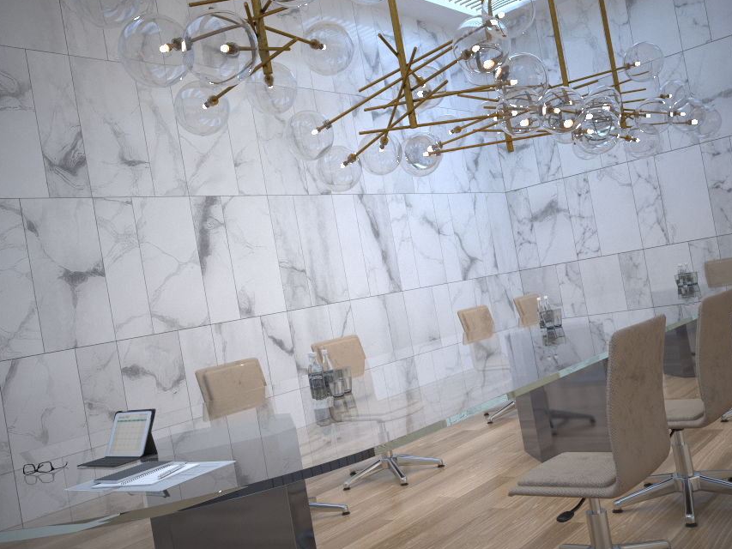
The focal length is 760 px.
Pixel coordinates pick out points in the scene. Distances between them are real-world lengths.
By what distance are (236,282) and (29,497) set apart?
17.6ft

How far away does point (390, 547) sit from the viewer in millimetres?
3791

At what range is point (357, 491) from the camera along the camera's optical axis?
5030mm

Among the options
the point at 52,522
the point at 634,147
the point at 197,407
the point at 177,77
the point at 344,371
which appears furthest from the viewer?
the point at 634,147

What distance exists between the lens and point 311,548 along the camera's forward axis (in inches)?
111

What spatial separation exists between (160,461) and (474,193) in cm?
924

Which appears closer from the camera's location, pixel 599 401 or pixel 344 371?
pixel 344 371

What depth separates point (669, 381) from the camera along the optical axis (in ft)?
22.9

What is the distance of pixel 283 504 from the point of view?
2747mm

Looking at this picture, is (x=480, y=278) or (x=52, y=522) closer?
(x=52, y=522)

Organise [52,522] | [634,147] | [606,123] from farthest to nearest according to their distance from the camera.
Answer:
[634,147], [606,123], [52,522]

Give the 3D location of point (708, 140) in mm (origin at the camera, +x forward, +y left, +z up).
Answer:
(9870, -4504, 1767)

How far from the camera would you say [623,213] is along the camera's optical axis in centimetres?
1070

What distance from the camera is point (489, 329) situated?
19.5ft

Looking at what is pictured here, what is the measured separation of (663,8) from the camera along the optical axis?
10094mm

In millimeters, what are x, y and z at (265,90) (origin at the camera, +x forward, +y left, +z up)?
(3998, 523, 961)

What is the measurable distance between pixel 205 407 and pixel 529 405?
7.06 feet

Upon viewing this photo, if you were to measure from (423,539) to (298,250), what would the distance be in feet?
16.1

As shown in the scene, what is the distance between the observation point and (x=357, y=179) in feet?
15.2

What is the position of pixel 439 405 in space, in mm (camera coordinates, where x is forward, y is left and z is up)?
(2661, -259, -459)

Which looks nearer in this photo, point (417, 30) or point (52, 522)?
point (52, 522)

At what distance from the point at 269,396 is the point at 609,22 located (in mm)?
8776

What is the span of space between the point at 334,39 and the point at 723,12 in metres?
7.70
